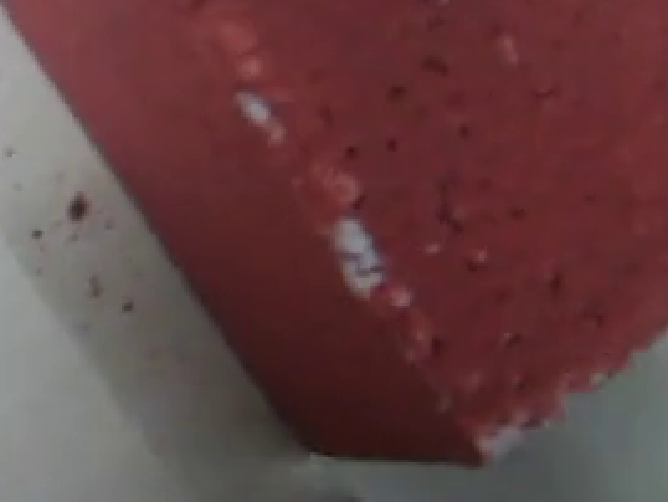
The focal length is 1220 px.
The spot at pixel (x=336, y=38) is how far from the camera? Answer in inches. Say it as you would aloud.
Answer: Five inches
The spot at pixel (x=555, y=453): less than 3.2 inches from camera? Yes or no?
Answer: No
Tell me how far it is between the spot at pixel (x=555, y=453) and the spot at pixel (x=53, y=157). Answer in inches. Say it as you would aloud.
Answer: Three inches
